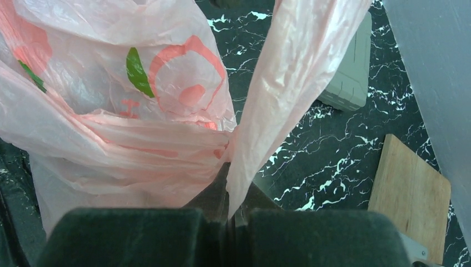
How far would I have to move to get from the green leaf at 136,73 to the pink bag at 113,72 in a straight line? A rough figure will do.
roughly 18 mm
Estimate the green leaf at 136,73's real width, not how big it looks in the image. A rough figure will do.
roughly 15 mm
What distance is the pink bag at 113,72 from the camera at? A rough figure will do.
roughly 194 mm
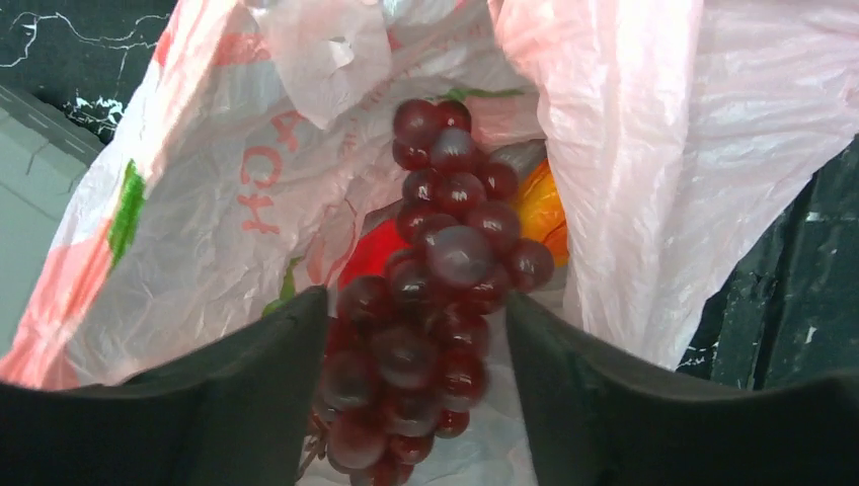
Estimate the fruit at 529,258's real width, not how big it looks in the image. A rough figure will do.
roughly 16 mm
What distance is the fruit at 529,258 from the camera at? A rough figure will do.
roughly 147 mm
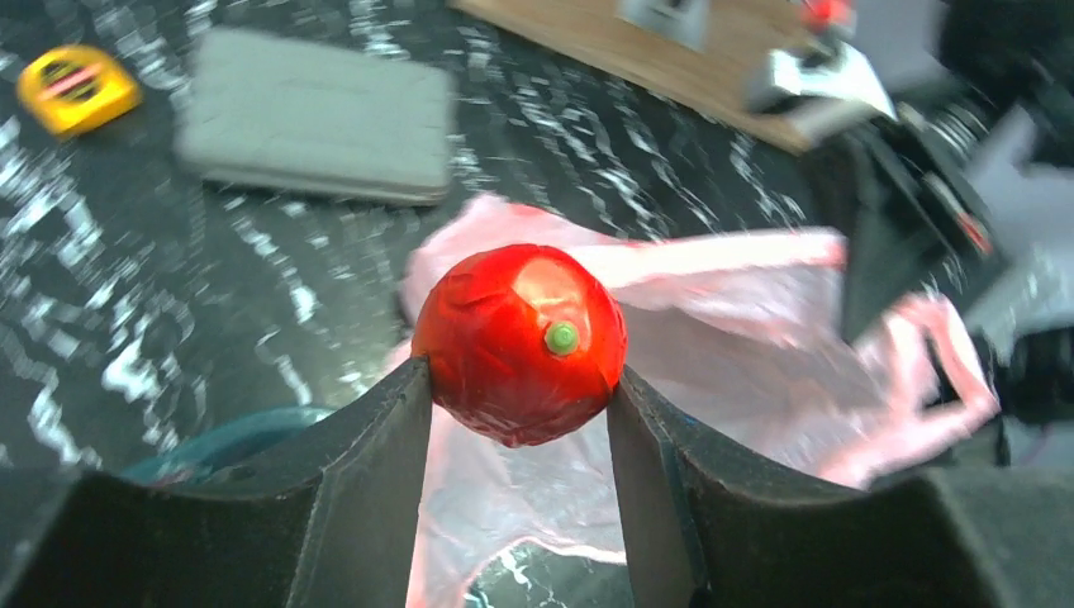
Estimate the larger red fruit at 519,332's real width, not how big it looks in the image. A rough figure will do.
roughly 50 mm
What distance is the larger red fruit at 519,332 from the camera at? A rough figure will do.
roughly 122 mm
